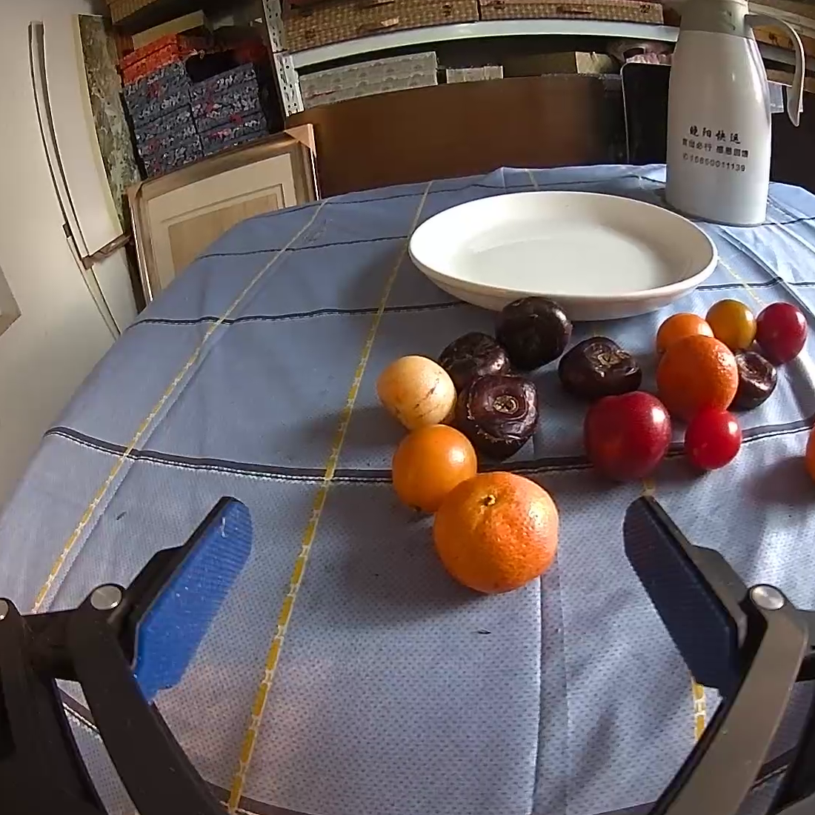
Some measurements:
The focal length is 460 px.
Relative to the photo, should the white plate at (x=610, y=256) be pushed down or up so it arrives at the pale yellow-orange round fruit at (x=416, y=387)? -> down
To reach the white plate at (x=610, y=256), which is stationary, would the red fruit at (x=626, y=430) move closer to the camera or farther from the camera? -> farther
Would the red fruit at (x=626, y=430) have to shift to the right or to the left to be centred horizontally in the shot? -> left
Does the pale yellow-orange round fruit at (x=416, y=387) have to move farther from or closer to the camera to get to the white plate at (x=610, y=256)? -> farther
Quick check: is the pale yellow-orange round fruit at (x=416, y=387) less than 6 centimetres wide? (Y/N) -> Y
